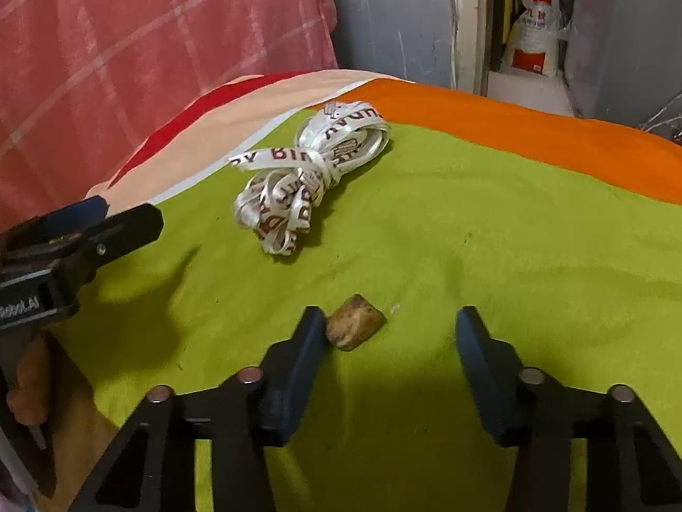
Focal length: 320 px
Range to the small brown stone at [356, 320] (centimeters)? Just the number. 11.5
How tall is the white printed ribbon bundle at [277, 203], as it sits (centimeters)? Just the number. 3.6
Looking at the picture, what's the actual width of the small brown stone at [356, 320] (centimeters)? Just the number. 2.1
